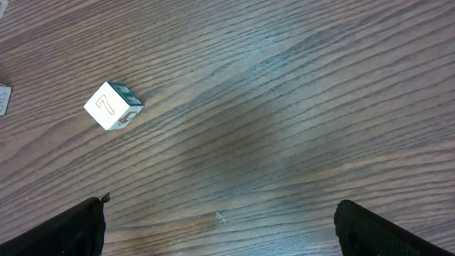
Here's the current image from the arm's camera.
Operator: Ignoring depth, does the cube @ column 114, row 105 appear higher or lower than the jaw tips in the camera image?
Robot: higher
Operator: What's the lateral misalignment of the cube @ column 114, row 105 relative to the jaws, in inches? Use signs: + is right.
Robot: -3.6
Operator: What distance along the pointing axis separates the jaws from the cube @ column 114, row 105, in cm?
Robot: 10.6
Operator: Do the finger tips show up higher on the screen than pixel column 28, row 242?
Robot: yes
